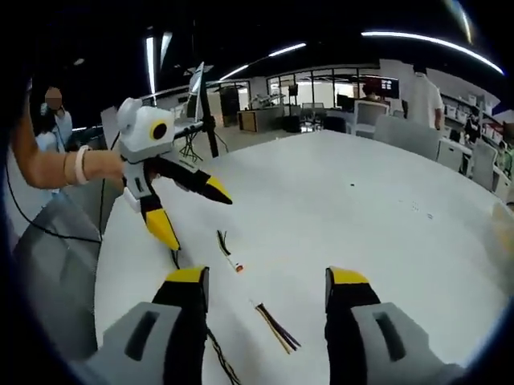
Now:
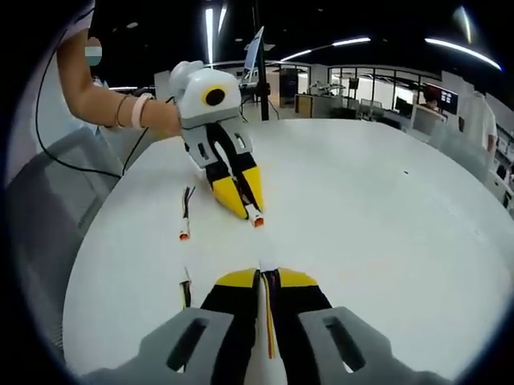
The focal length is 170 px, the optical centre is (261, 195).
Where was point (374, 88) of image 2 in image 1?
[314, 90]
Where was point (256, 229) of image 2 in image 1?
[239, 274]
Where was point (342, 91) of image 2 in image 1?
[283, 99]
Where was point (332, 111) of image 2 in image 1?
[275, 122]
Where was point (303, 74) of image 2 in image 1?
[243, 90]
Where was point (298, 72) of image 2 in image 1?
[238, 89]
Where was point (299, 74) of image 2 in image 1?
[239, 91]
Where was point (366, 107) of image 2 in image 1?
[308, 109]
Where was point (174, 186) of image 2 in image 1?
[155, 247]
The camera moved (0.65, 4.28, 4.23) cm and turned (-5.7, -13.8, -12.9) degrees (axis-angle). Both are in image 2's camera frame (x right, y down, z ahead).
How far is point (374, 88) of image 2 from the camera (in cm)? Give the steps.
Match in image 1: (314, 90)
Lens distortion: too large to triangulate
Estimated depth ≈ 386.6 cm
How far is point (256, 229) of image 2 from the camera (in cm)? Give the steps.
Match in image 1: (239, 274)
Lens distortion: too large to triangulate
Estimated depth ≈ 17.0 cm
